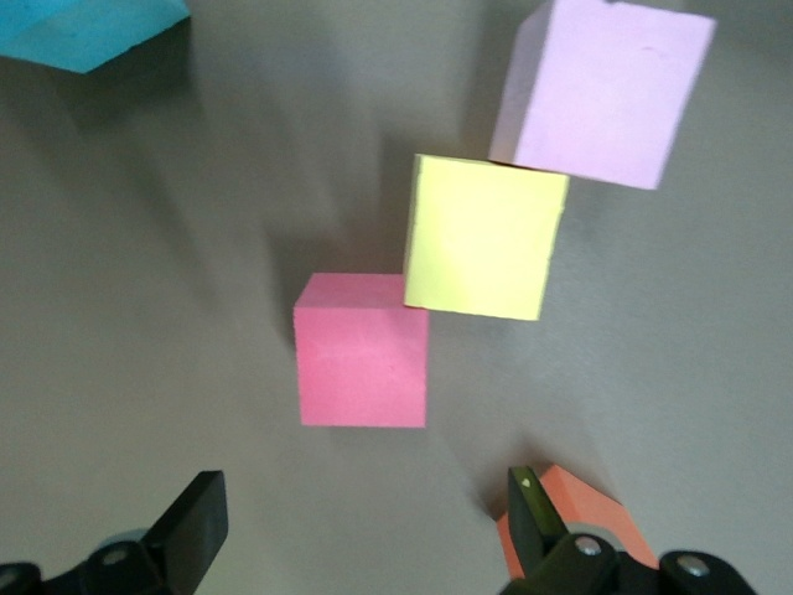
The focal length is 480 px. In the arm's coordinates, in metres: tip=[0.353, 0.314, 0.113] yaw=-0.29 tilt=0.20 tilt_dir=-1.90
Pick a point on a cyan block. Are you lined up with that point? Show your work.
Cyan block: pixel (72, 36)
Spot straight below the gripper: (375, 390)
Offset right in the picture ≈ -0.116 m
Offset up in the picture ≈ 0.148 m
Picture right, in the arm's axes = (cos(yaw), sin(yaw)) = (cos(-0.29), sin(-0.29)) = (0.958, -0.286)
Picture up, in the arm's axes = (-sin(yaw), cos(yaw)) = (0.286, 0.958)
Move = offset right × picture right + offset up × picture up = -0.116 × (0.958, -0.286) + 0.148 × (0.286, 0.958) = (-0.069, 0.175) m
Goal = tip + move = (0.353, 0.314) + (-0.069, 0.175) = (0.284, 0.489) m
Length of the move = √((-0.069)² + 0.175²) = 0.188 m
Lined up (within 0.02 m)? 0.188 ≥ 0.02, so no
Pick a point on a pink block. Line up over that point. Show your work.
Pink block: pixel (362, 343)
Spot straight below the gripper: (375, 390)
Offset right in the picture ≈ -0.006 m
Offset up in the picture ≈ 0.022 m
Picture right, in the arm's axes = (cos(yaw), sin(yaw)) = (cos(-0.29), sin(-0.29)) = (0.958, -0.286)
Picture up, in the arm's axes = (-sin(yaw), cos(yaw)) = (0.286, 0.958)
Move = offset right × picture right + offset up × picture up = -0.006 × (0.958, -0.286) + 0.022 × (0.286, 0.958) = (0.001, 0.023) m
Goal = tip + move = (0.353, 0.314) + (0.001, 0.023) = (0.354, 0.337) m
Length of the move = √(0.001² + 0.023²) = 0.023 m
Lined up before the move (within 0.02 m)? 0.023 ≥ 0.02, so no
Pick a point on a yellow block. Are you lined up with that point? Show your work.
Yellow block: pixel (483, 217)
Spot straight below the gripper: (375, 390)
Offset right in the picture ≈ 0.046 m
Offset up in the picture ≈ 0.078 m
Picture right, in the arm's axes = (cos(yaw), sin(yaw)) = (cos(-0.29), sin(-0.29)) = (0.958, -0.286)
Picture up, in the arm's axes = (-sin(yaw), cos(yaw)) = (0.286, 0.958)
Move = offset right × picture right + offset up × picture up = 0.046 × (0.958, -0.286) + 0.078 × (0.286, 0.958) = (0.066, 0.062) m
Goal = tip + move = (0.353, 0.314) + (0.066, 0.062) = (0.419, 0.376) m
Length of the move = √(0.066² + 0.062²) = 0.091 m
Lined up (within 0.02 m)? 0.091 ≥ 0.02, so no
